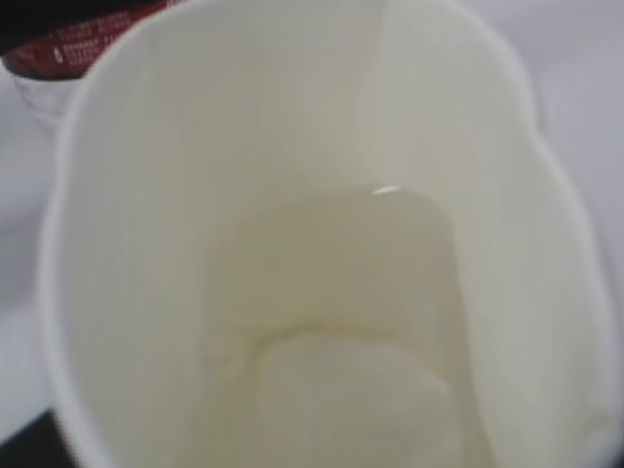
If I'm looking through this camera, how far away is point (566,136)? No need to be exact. Somewhere near 340 mm.
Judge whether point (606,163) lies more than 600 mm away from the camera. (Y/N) N
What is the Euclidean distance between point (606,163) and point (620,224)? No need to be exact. It comes to 38 mm.
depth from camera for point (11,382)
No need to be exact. About 303 mm from the camera.
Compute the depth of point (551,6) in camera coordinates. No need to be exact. Point (551,6) sits about 417 mm away.
